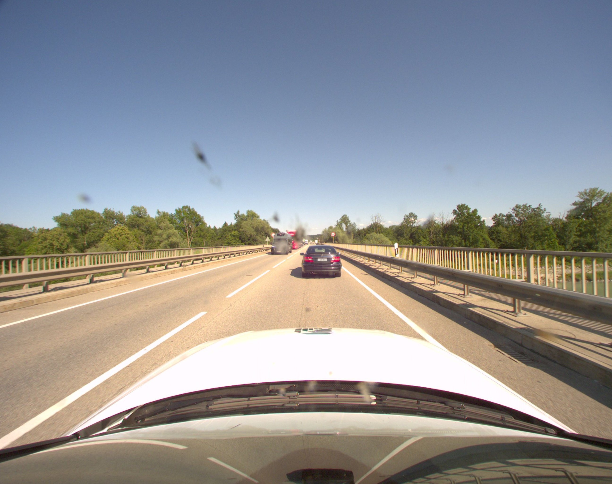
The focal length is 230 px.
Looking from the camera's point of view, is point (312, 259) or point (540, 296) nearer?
point (540, 296)

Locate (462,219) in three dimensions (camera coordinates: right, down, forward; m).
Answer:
(52.13, -7.21, 78.47)

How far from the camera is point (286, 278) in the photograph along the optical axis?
9.64m

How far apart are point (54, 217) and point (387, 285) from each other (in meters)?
113

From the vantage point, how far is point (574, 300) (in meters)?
2.90

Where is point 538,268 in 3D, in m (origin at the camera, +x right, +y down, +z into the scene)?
(4.81, 0.57, 4.82)

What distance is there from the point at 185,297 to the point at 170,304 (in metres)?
0.71

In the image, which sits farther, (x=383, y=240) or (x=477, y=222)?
(x=477, y=222)

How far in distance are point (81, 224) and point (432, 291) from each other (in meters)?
111

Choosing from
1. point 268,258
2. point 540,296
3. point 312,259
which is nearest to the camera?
point 540,296

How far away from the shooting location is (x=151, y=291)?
23.9ft

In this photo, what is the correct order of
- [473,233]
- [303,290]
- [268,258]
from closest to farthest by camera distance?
[303,290], [268,258], [473,233]

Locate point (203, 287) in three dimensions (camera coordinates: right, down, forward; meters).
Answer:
(-3.69, 1.59, 7.90)

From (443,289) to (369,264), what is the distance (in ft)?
22.3

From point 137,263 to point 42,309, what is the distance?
4316 mm

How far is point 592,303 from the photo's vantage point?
270 cm

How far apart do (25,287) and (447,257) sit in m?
13.5

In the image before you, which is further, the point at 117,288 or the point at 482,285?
the point at 117,288

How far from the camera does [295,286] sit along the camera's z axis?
7.92 meters

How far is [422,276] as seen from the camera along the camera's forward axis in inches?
321

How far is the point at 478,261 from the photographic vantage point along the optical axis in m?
6.55

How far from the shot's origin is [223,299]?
6.22 meters

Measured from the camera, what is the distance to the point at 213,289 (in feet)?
24.7
